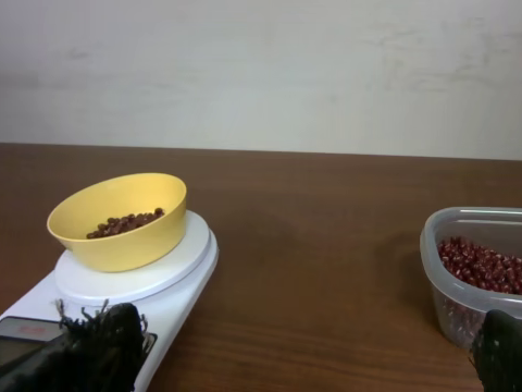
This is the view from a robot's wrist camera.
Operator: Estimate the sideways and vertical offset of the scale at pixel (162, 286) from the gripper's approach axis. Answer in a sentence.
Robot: In the gripper frame, pointing the fingers straight at the scale at pixel (162, 286) calls for a shift of 0.13m left and 0.13m down.
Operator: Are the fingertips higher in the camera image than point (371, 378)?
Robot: Yes.
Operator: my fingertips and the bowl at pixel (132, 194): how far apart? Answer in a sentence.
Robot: The gap from the gripper tips to the bowl at pixel (132, 194) is around 0.35m.
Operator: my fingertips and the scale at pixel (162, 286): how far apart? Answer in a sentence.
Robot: The gap from the gripper tips to the scale at pixel (162, 286) is around 0.25m.
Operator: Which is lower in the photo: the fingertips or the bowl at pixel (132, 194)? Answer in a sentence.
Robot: The fingertips are lower in the photo.
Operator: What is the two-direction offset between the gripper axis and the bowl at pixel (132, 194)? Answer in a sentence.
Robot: Aligning the claw with the bowl at pixel (132, 194) in the gripper's own frame takes 0.20m left and 0.09m down.
